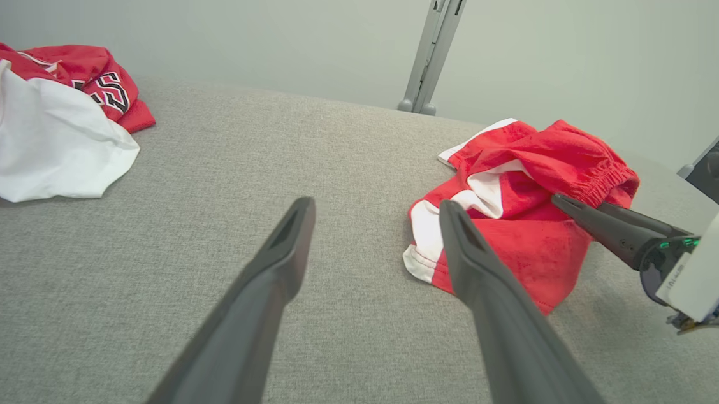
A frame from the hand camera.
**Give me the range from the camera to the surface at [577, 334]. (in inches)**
roughly 9.2in

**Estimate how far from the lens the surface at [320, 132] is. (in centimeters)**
roughly 36.4cm

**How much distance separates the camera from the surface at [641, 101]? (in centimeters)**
roughly 87.1cm

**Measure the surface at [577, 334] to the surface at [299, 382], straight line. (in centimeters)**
roughly 21.0cm

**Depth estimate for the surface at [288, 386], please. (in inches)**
roughly 7.1in

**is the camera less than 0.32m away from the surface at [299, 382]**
yes

